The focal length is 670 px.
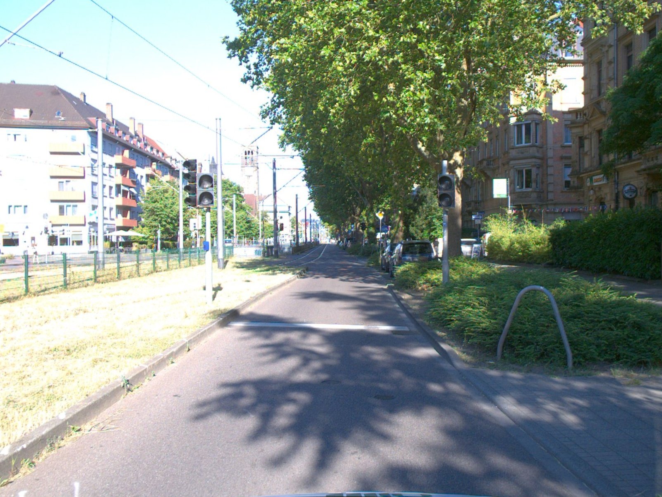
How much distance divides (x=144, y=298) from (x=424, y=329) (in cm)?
769

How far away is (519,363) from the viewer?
8.47 meters

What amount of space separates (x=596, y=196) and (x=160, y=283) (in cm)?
2781

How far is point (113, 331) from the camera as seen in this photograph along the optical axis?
10636 mm

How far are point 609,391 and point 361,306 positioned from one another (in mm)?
8691

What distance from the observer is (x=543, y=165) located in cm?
5505

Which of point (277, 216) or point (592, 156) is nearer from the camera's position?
point (592, 156)

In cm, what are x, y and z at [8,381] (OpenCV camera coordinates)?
(-325, 128, 682)

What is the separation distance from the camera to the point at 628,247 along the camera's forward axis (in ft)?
69.2

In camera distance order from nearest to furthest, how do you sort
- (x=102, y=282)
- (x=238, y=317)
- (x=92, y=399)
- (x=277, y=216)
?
(x=92, y=399) → (x=238, y=317) → (x=102, y=282) → (x=277, y=216)

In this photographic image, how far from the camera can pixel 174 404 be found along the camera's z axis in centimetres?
625

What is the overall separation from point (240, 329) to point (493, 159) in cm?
5624

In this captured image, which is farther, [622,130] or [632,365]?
[622,130]

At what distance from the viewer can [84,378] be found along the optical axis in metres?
6.78

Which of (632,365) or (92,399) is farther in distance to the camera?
(632,365)

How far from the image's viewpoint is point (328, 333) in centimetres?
1101

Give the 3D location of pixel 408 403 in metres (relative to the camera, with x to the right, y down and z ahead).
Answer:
(0.74, 1.41, 6.36)

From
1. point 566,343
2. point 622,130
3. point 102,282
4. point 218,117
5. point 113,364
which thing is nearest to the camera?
point 113,364

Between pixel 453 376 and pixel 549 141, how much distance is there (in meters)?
50.7

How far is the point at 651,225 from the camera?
19.8m

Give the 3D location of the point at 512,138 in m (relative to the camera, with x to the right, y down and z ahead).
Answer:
(15.25, -8.81, 55.76)

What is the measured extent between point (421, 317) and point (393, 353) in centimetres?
336

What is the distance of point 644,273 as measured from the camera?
67.9ft
